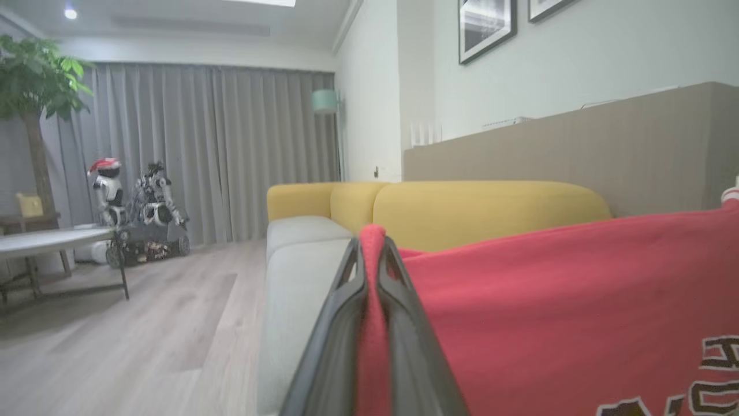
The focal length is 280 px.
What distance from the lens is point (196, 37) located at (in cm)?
307.8

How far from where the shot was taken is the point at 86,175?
2928mm

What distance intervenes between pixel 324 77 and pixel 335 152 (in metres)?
0.99

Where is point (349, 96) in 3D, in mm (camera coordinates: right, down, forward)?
(-230, -1372, 3093)

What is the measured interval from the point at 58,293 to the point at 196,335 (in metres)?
1.21

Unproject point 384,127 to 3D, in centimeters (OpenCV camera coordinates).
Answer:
(11.4, -74.2, 223.8)

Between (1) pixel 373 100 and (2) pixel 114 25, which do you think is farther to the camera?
(2) pixel 114 25

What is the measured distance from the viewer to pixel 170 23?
2812 mm

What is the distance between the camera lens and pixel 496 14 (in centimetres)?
138.1

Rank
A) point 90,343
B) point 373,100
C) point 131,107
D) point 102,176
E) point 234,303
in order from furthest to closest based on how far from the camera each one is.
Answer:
point 131,107
point 102,176
point 373,100
point 234,303
point 90,343

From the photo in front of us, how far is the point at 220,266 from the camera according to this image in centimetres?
244.5

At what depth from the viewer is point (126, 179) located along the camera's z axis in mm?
3047

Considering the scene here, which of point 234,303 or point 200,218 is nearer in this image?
point 234,303

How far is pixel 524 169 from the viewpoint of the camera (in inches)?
40.54

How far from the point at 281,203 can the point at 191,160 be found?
1374 mm

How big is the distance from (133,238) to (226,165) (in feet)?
4.13

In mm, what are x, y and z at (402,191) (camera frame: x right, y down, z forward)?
(158, -141, 1364)

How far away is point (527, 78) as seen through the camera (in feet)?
4.20

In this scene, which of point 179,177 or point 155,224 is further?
point 179,177

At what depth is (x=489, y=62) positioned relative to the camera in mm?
1492

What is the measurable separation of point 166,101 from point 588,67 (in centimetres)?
385.1

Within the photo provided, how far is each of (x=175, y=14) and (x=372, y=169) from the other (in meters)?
2.53

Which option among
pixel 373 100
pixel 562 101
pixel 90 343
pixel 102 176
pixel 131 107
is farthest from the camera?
pixel 131 107
